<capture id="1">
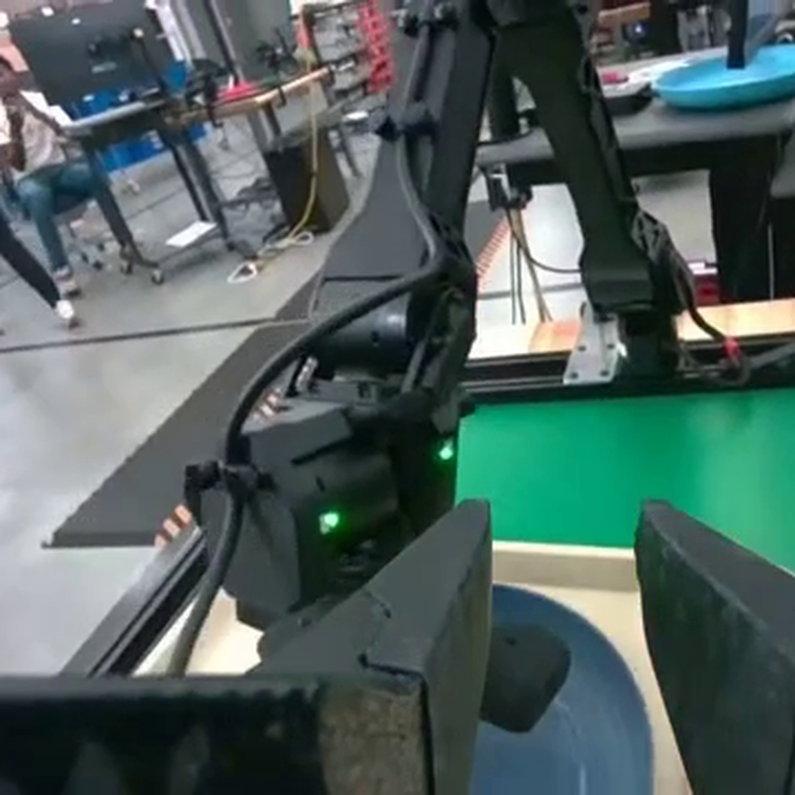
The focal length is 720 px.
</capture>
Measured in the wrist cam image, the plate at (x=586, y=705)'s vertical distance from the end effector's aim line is 241 mm down.
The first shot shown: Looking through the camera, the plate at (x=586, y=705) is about 401 mm away.
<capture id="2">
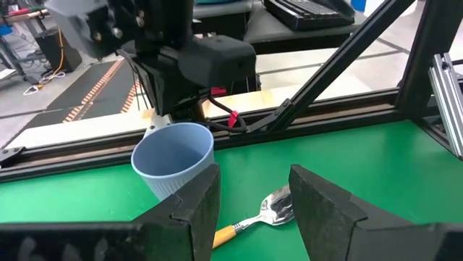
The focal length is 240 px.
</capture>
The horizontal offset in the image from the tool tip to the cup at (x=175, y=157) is 78 mm left.
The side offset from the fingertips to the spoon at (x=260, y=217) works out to 19 mm right.
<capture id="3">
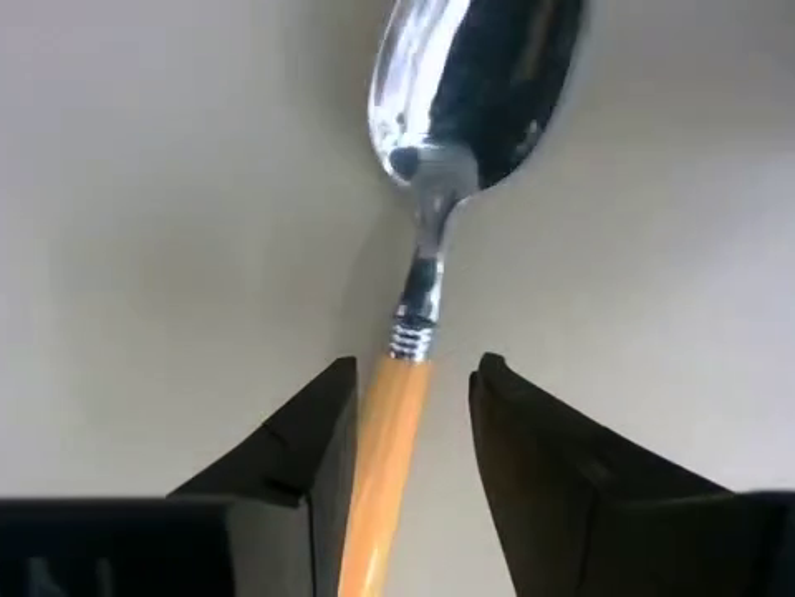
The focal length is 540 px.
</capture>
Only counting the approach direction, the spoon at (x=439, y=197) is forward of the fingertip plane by 28 mm.
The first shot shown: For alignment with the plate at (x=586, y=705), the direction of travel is right.
